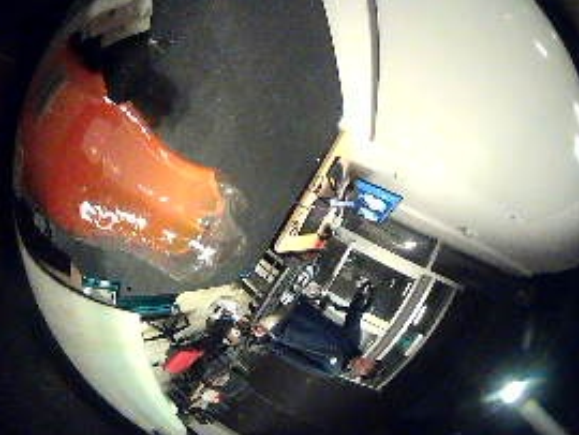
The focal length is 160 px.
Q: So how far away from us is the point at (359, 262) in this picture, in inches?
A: Somewhere near 107 in.
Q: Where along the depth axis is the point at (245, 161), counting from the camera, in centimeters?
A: Estimated at 37 cm.
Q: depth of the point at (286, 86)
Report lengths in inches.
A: Approximately 13 in.
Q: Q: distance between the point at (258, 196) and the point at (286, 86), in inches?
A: About 13 in apart.
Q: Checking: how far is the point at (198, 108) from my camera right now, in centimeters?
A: It's roughly 21 cm from the lens.
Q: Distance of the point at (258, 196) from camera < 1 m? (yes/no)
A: yes
